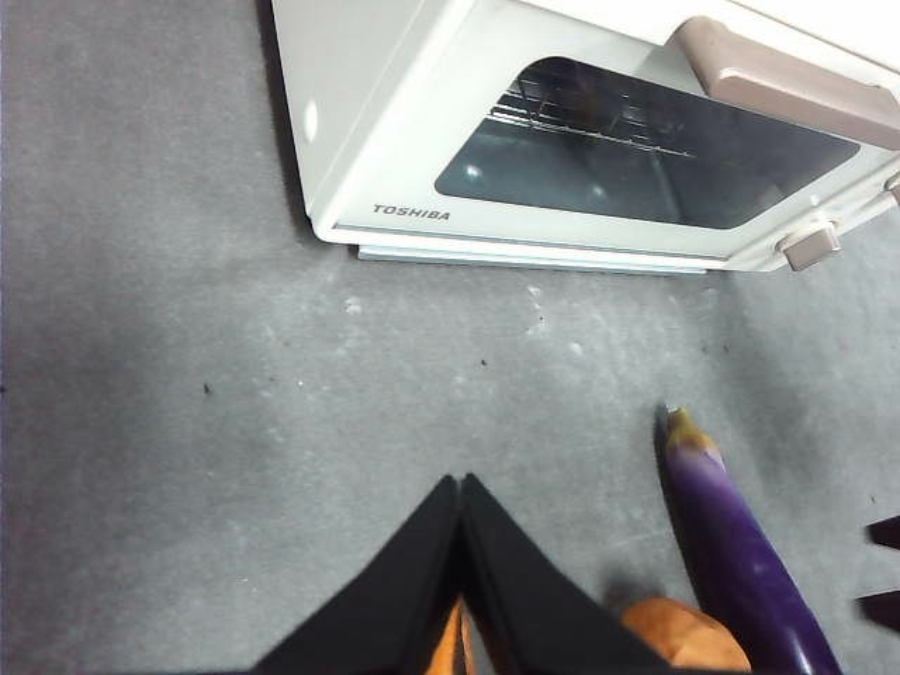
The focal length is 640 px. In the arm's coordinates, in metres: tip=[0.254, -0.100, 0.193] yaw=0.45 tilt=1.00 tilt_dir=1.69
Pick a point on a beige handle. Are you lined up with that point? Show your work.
Beige handle: pixel (746, 73)
Going straight down, the gripper lands at: (264, 623)
Error right in the image ≈ 0.091 m
Error up in the image ≈ 0.148 m
Image right, in the arm's axes = (cos(yaw), sin(yaw)) = (cos(0.45), sin(0.45)) = (0.900, 0.435)
Image up, in the arm's axes = (-sin(yaw), cos(yaw)) = (-0.435, 0.900)
Move = error right * image right + error up * image up = 0.091 * (0.900, 0.435) + 0.148 * (-0.435, 0.900) = (0.018, 0.173) m
Goal = tip + move = (0.254, -0.100) + (0.018, 0.173) = (0.272, 0.073) m
Distance to move = sqrt(0.018^2 + 0.173^2) = 0.174 m
Lined up (within 0.02 m)? 0.174 >= 0.02, so no
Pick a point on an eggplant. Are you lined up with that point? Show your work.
Eggplant: pixel (746, 587)
Going straight down, the gripper lands at: (264, 623)
Error right in the image ≈ 0.249 m
Error up in the image ≈ 0.030 m
Image right, in the arm's axes = (cos(yaw), sin(yaw)) = (cos(0.45), sin(0.45)) = (0.900, 0.435)
Image up, in the arm's axes = (-sin(yaw), cos(yaw)) = (-0.435, 0.900)
Move = error right * image right + error up * image up = 0.249 * (0.900, 0.435) + 0.030 * (-0.435, 0.900) = (0.211, 0.135) m
Goal = tip + move = (0.254, -0.100) + (0.211, 0.135) = (0.465, 0.035) m
Distance to move = sqrt(0.211^2 + 0.135^2) = 0.250 m
Lined up (within 0.02 m)? 0.250 >= 0.02, so no
